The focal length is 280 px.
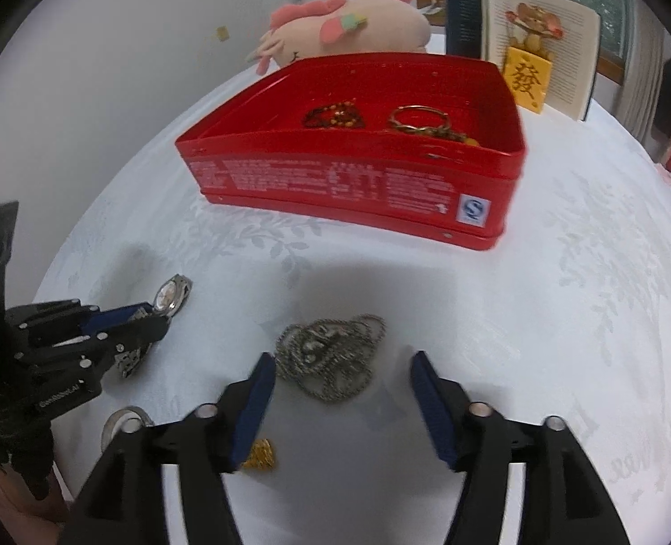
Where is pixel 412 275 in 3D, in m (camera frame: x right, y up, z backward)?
(0.043, -0.001, -0.149)

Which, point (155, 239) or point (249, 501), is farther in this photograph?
point (155, 239)

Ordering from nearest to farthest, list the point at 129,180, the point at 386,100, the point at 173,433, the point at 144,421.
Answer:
the point at 173,433 < the point at 144,421 < the point at 386,100 < the point at 129,180

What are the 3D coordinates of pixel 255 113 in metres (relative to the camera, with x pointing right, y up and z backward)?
(-0.089, 0.176, -0.258)

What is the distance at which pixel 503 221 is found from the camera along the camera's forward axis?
131 millimetres

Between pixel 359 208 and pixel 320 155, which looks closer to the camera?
pixel 320 155

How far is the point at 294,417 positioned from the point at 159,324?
0.107m

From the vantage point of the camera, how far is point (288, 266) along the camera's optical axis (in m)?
0.168

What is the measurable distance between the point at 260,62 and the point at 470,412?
0.539m

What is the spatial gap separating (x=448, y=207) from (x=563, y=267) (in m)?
0.089

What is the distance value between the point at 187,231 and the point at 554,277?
0.278 m

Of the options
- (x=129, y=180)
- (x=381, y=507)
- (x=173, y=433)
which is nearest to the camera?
(x=173, y=433)

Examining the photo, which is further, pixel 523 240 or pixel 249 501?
pixel 523 240

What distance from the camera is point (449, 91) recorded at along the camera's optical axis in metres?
0.252

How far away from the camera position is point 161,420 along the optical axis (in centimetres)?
12.3

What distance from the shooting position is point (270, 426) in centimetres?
11.5

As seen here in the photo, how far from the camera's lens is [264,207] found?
202 mm

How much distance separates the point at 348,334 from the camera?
0.136 meters

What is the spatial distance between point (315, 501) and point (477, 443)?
0.264ft

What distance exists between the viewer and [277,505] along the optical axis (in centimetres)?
9.2

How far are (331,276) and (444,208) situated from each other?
7.4cm

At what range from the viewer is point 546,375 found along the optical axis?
0.330 ft

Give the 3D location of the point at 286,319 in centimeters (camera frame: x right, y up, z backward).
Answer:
(-2.7, -2.6, -14.8)
